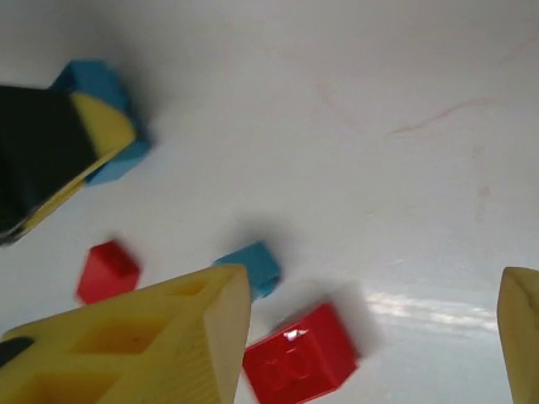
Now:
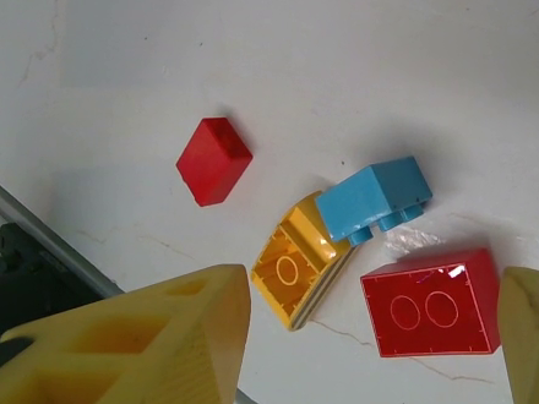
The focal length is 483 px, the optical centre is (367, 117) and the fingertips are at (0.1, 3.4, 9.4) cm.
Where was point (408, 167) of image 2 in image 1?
[258, 250]
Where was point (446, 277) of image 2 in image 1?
[298, 335]
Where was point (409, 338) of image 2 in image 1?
[280, 395]
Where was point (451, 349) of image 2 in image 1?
[309, 395]
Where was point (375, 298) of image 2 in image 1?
[251, 367]
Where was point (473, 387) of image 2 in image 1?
out of view
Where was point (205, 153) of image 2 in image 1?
[100, 277]
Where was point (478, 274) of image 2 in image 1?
[324, 326]
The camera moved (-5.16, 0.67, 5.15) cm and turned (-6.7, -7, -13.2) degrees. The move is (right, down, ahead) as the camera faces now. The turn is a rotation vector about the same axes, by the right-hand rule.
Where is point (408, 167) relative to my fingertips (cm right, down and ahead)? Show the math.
Match in image 1: (258, 250)
Lens distortion: small
Without the rotation = (258, 250) rotated by (6.7, 7, 13.2) degrees = (300, 169)
Disparity in x = 300 - 408 = -108 px
Pixels from centre = 300 - 367 = -67 px
Depth = (focal length · move right - pixels from centre · move ahead) / disparity = (483 · (-5.16) - (-67) · 5.15) / (-108) = (-2492.28 - (-345.05)) / (-108) = -2147.23 / (-108) = 19.9 cm
Right of the camera = (x - centre x) · depth / focal length = (408 - 367) · 19.9 / 483 = 1.7 cm
Down from the camera = (y - centre y) · depth / focal length = (167 - 117) · 19.9 / 483 = 2.1 cm
Offset = (right, down, depth) - fingertips = (1.7, 2.1, 19.9) - (0.1, 3.4, 9.4) = (1.6, -1.3, 10.5) cm
Between the fingers? no
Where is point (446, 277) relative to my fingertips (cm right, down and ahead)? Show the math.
Match in image 1: (298, 335)
Lens distortion: small
Without the rotation = (298, 335) rotated by (6.7, 7, 13.2) degrees = (320, 254)
Disparity in x = 320 - 446 = -126 px
Pixels from centre = 320 - 367 = -47 px
Depth = (focal length · move right - pixels from centre · move ahead) / disparity = (483 · (-5.16) - (-47) · 5.15) / (-126) = (-2492.28 - (-242.05)) / (-126) = -2250.23 / (-126) = 17.9 cm
Right of the camera = (x - centre x) · depth / focal length = (446 - 367) · 17.9 / 483 = 2.9 cm
Down from the camera = (y - centre y) · depth / focal length = (277 - 117) · 17.9 / 483 = 5.9 cm
Offset = (right, down, depth) - fingertips = (2.9, 5.9, 17.9) - (0.1, 3.4, 9.4) = (2.8, 2.5, 8.5) cm
Between the fingers? no
